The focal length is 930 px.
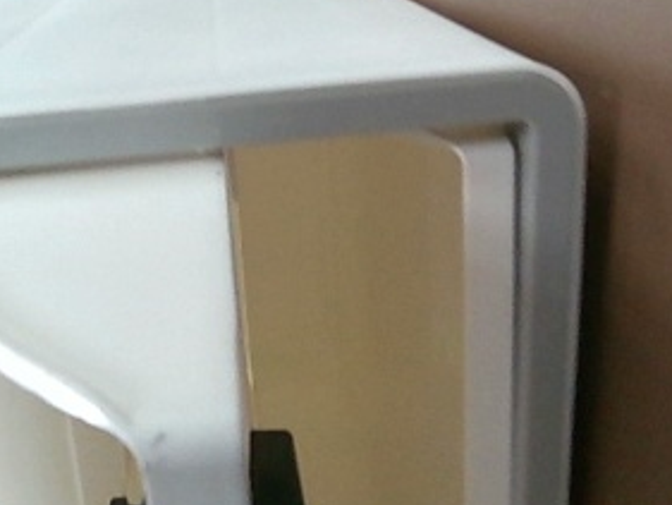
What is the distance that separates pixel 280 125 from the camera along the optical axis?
0.655ft

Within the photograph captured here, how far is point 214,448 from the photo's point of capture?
11.9cm

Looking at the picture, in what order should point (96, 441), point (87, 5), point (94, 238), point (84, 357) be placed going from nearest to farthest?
point (84, 357) → point (94, 238) → point (96, 441) → point (87, 5)

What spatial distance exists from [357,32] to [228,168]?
3.16 inches

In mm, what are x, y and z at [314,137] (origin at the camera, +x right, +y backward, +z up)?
(-5, -202, 25)

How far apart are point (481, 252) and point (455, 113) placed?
0.038 metres

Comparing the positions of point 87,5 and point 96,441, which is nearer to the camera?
point 96,441

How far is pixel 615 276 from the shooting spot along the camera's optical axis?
22.0 cm

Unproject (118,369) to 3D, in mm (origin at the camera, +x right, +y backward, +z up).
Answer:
(-31, -132, -16)

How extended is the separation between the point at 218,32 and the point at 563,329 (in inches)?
5.15

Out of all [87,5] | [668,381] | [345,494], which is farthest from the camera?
[87,5]

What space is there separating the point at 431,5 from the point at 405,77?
173 millimetres

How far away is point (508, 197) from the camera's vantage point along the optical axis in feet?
0.716

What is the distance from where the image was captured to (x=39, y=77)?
0.735 ft

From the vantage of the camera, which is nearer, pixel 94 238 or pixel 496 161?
pixel 94 238

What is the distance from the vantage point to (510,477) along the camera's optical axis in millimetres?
246

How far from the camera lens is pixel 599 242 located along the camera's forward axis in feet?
0.746

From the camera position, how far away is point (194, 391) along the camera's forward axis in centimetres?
12.7

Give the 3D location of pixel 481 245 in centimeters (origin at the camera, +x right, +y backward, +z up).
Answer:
(3.5, -22.5, 0.2)

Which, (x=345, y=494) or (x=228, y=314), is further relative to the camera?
(x=345, y=494)

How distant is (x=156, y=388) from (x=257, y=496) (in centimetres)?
2.5

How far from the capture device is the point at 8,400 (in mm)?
220

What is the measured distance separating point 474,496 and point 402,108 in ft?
0.356
